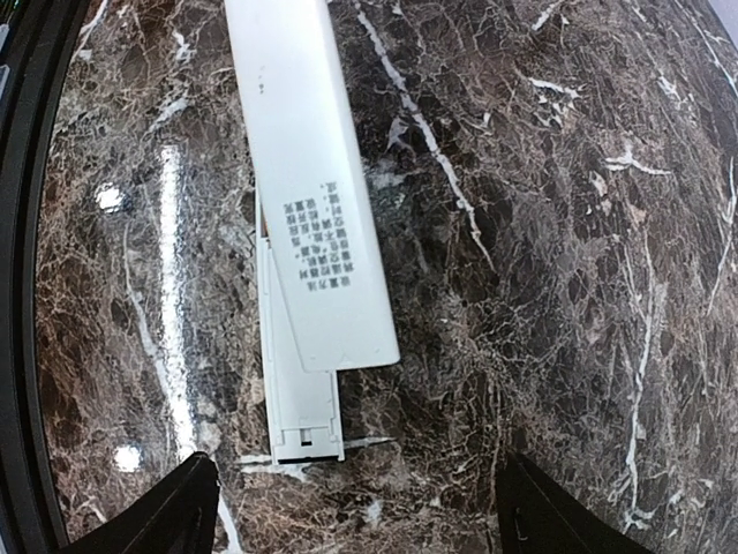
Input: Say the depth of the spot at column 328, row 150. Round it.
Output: 9 centimeters
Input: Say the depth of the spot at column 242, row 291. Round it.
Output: 18 centimeters
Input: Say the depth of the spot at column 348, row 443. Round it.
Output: 17 centimeters
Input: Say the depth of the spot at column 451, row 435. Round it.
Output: 18 centimeters
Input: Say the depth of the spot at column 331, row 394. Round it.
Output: 15 centimeters
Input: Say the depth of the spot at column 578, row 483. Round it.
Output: 18 centimeters
